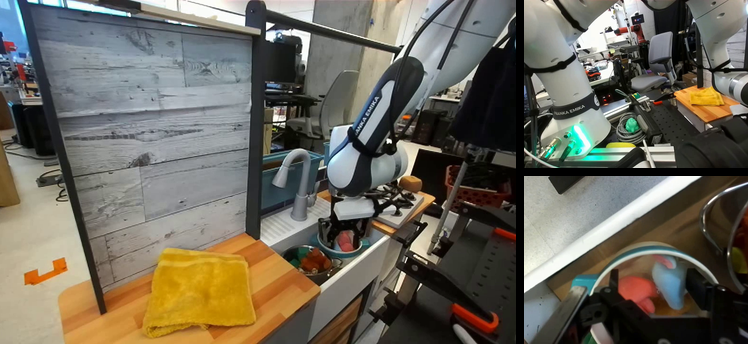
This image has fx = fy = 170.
Comparing the metal pot near <729, 256> and the red plush toy near <635, 288>, the smaller distance from the camera belongs to the metal pot.
The point at <630, 195> appears at a camera distance of 0.652 m.
Along the camera's viewing axis, the light blue toy near <669, 281> is 0.156 m out.
